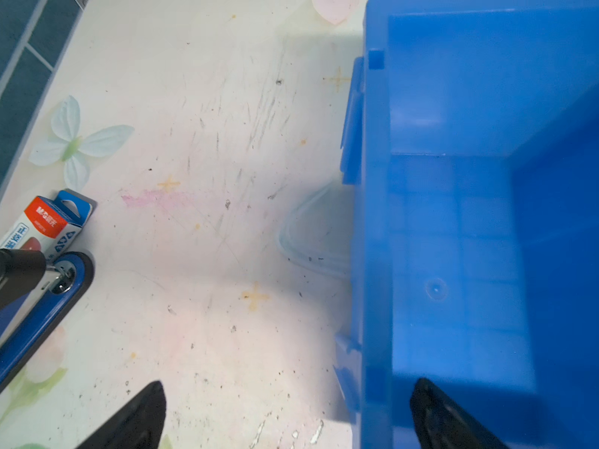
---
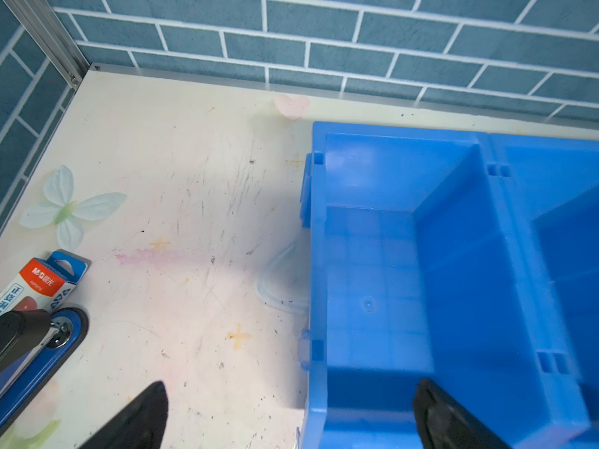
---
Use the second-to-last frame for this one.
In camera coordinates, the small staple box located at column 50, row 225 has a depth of 231 mm.
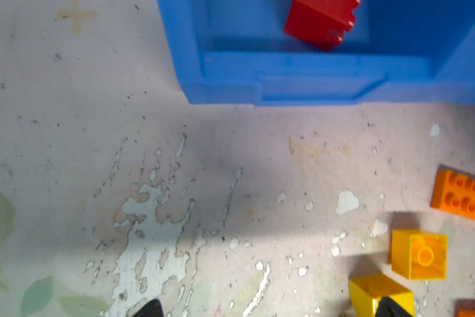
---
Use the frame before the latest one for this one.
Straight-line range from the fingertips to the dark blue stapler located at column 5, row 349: 250 mm.
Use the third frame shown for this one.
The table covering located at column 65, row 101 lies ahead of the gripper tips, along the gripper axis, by 90 mm.
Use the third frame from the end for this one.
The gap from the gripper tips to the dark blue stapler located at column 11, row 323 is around 242 mm.
